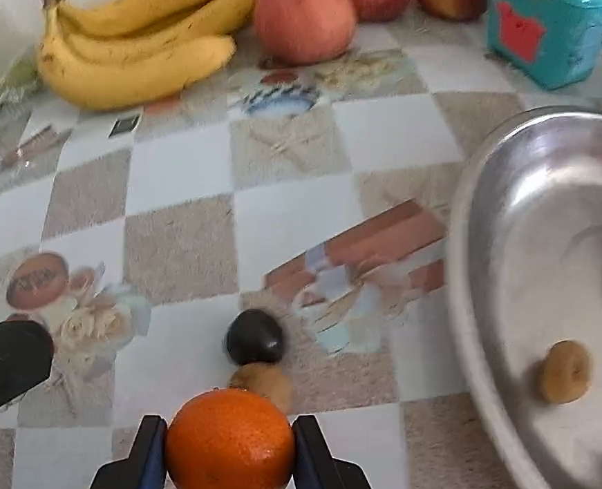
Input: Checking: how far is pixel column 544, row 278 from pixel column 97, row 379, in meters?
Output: about 0.230m
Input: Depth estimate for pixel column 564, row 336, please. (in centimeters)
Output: about 17.1cm
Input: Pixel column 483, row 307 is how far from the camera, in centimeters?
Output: about 17.0cm
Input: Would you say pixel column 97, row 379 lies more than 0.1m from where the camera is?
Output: yep
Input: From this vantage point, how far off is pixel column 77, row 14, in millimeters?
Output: about 288mm
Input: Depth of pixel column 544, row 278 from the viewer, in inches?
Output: about 7.3in
